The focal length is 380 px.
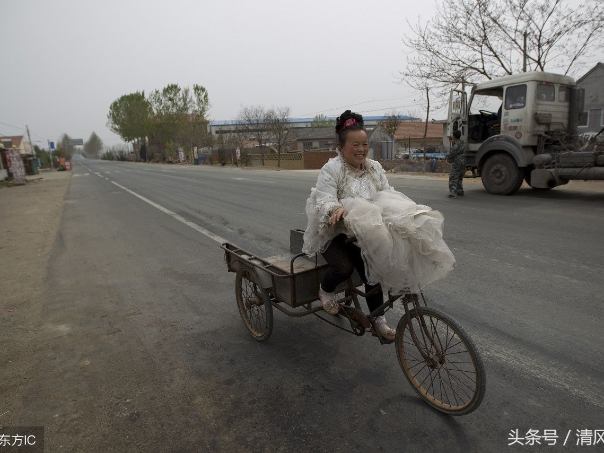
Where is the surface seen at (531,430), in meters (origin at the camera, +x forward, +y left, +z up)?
(2.16, -1.32, -1.18)

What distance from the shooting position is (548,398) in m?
2.38

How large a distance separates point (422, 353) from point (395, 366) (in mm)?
459

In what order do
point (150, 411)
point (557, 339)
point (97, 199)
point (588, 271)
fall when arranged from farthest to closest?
point (97, 199)
point (588, 271)
point (557, 339)
point (150, 411)

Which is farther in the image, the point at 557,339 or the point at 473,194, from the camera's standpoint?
the point at 473,194

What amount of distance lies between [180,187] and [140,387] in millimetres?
15930

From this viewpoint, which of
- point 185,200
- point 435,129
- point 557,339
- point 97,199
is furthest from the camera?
point 435,129

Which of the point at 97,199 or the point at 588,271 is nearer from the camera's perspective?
the point at 588,271

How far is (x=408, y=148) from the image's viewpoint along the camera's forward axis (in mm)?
44171

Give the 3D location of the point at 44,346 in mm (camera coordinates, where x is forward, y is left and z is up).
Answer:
(3523, 2311, -1081)

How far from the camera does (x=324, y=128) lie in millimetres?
68892

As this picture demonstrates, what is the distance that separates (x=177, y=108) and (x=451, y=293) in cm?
7097

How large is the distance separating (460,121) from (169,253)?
9.09m

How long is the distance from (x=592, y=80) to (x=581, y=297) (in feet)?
97.9

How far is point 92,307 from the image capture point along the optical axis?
14.4 feet

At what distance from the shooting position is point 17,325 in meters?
3.97

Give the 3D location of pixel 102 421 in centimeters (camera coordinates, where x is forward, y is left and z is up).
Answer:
(248, 127, -124)

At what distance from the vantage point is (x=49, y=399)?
2738 millimetres

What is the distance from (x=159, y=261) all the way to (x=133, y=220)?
431 centimetres

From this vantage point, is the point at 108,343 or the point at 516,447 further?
the point at 108,343

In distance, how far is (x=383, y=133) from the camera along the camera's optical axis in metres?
53.9

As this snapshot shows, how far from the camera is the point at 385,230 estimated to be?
7.68 ft

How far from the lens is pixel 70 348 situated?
3469 mm
